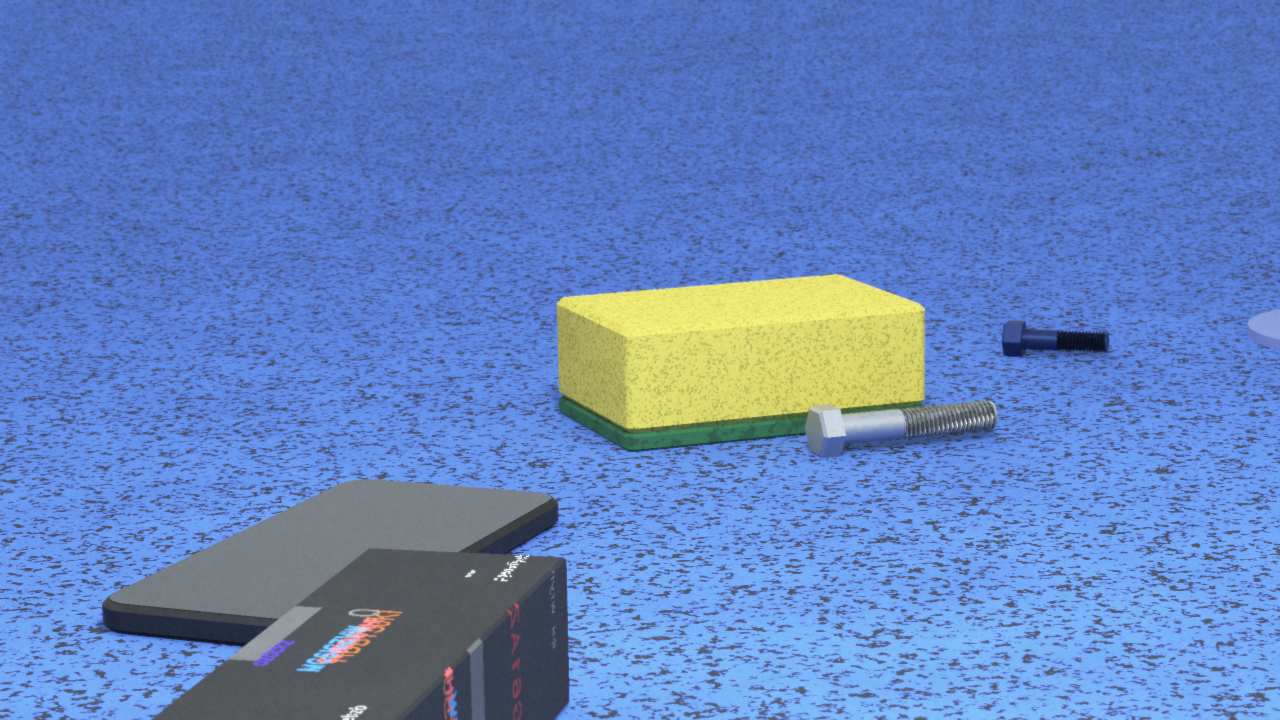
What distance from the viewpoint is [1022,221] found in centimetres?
148.9

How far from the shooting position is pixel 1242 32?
2.403 metres

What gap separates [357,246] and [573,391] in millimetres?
405

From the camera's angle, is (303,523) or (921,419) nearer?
(303,523)

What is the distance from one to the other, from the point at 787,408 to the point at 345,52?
1.383 metres

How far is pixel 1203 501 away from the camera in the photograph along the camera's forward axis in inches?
37.07

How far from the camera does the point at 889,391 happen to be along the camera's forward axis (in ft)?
3.439

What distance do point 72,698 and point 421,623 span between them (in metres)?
0.119

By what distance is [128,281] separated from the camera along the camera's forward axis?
1.365m

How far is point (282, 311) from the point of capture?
4.218ft

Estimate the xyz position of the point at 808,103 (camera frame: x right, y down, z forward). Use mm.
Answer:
(107, -163, 1986)

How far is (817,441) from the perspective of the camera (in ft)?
3.303

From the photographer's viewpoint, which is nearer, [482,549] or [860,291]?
[482,549]

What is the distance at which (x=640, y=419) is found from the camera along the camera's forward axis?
101.7 cm

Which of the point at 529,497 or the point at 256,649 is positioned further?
the point at 529,497

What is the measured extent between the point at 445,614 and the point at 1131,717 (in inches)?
6.53

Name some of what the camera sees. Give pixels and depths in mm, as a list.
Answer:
- sponge (735, 359): 1026 mm
- phone (313, 550): 870 mm

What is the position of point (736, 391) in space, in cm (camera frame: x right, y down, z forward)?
(3.2, 1.0, 102.8)
